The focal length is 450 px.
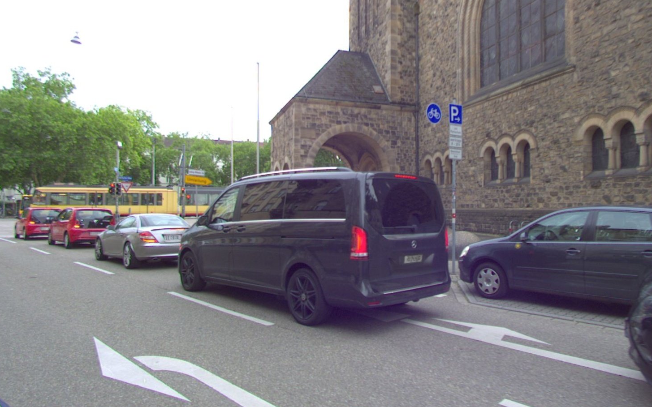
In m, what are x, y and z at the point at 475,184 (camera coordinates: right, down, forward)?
(6.70, -0.82, 19.48)

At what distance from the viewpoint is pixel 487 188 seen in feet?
62.0

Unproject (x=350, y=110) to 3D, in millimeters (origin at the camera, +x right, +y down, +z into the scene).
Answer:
(1354, -4859, 23796)

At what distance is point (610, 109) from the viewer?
13.1m

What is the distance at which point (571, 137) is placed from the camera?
571 inches

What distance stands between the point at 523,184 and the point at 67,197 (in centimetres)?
4738

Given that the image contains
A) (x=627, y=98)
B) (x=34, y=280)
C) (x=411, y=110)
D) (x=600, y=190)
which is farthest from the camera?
(x=411, y=110)

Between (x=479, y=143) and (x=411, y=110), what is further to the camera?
(x=411, y=110)

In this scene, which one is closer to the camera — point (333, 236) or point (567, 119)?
point (333, 236)

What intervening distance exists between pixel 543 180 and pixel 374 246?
13149mm

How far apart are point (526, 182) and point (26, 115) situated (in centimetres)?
6740

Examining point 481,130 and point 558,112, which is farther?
point 481,130

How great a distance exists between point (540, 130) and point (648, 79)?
13.8ft

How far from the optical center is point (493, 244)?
22.4 ft

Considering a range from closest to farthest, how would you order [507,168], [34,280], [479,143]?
1. [34,280]
2. [507,168]
3. [479,143]

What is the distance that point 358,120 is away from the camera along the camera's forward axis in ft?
78.5

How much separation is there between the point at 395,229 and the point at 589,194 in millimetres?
11536

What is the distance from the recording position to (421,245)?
17.7ft

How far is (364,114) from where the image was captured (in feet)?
78.9

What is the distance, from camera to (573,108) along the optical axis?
47.2 feet

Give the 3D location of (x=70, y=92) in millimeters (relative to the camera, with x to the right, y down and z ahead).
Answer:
(-42882, -18285, 78321)

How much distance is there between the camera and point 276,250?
5.59 metres

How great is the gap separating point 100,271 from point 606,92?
14.9m
